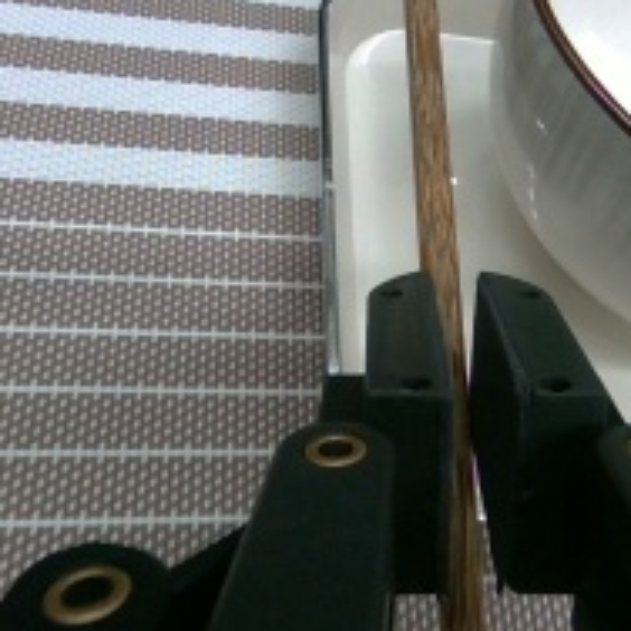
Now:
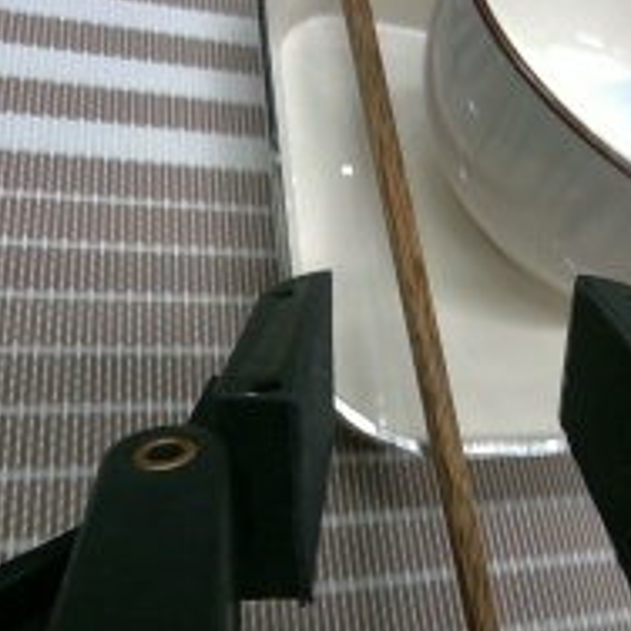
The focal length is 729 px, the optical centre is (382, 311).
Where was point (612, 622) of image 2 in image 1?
out of view
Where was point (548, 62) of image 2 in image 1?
[628, 69]
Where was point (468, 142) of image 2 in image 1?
[535, 164]
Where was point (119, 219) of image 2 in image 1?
[169, 251]
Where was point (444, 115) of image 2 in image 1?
[510, 134]
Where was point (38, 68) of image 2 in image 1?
[98, 96]
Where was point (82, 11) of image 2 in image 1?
[144, 36]
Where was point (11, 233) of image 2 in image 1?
[60, 266]
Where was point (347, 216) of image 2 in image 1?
[410, 244]
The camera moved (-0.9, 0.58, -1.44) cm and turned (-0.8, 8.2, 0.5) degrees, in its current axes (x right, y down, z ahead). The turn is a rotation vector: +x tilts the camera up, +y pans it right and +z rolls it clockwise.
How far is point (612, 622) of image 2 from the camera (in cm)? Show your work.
In image 1: out of view, so can't triangulate
Estimated depth ≈ 15.5 cm
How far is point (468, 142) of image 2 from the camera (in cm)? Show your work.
In image 1: (535, 164)
Lens distortion: small
With the camera's turn undone = (535, 164) rotated by (0.8, -8.2, -0.5) degrees = (428, 155)
Shift in x = 428 - 468 = -40 px
Pixels from centre = 428 - 382 = 46 px
Depth = (focal length × move right - pixels from centre × move ahead) / shift = (729 × (-0.9) - 46 × (-1.44)) / (-40) = (-656.1 - (-66.24)) / (-40) = -589.86 / (-40) = 14.7 cm
